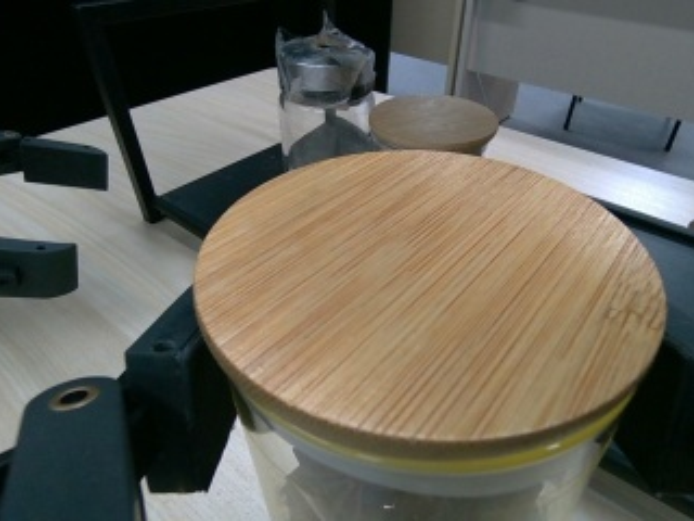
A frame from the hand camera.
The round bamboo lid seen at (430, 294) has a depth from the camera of 5.6 cm.
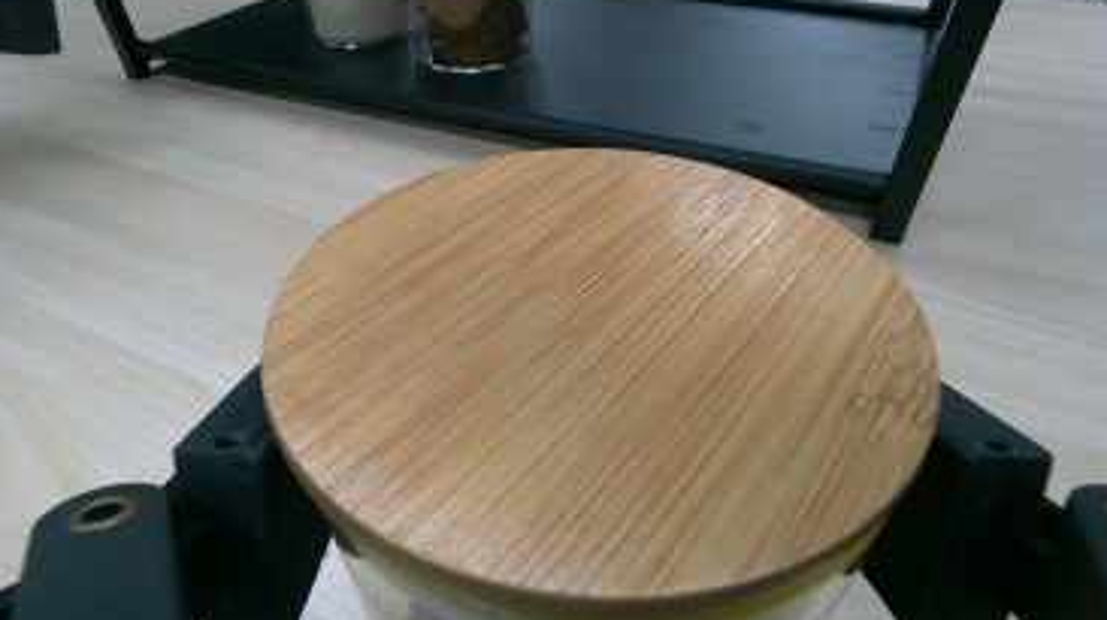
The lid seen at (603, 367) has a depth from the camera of 5.5 cm.
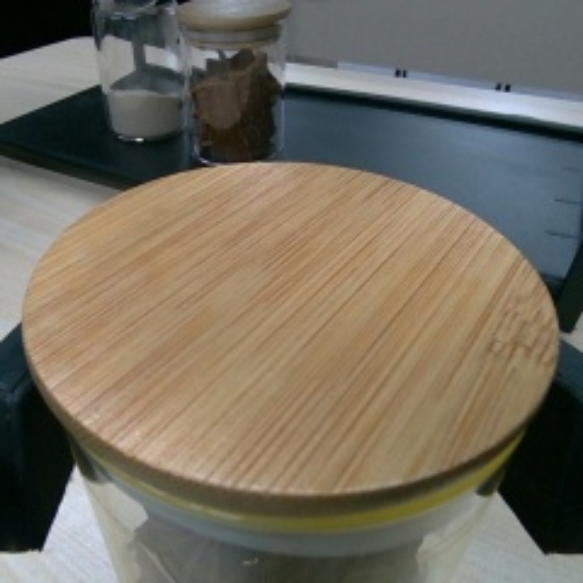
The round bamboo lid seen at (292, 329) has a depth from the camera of 5.6 cm.
